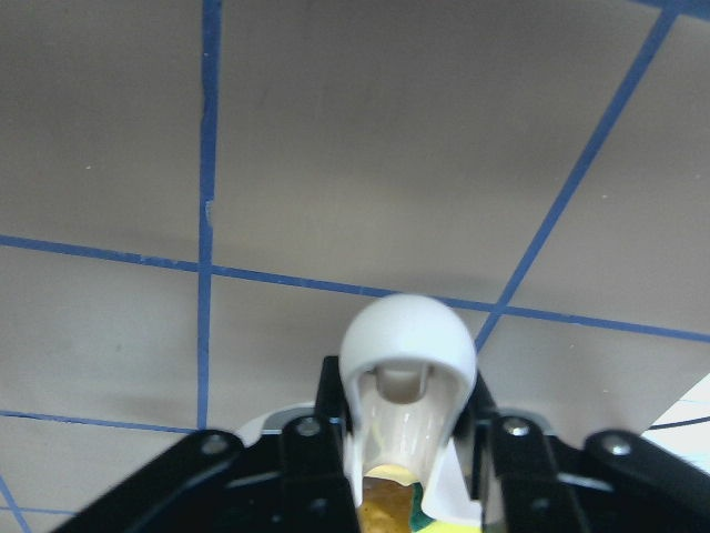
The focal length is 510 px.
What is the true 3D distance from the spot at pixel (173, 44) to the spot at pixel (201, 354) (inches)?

9.9 in

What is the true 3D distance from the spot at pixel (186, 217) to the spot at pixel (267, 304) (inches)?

3.7 in

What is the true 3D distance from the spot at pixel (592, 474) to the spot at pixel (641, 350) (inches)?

15.4 in

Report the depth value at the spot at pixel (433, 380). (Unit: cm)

14.8 cm

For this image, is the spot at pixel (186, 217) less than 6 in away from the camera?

nope

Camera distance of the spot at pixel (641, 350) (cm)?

44.0 cm

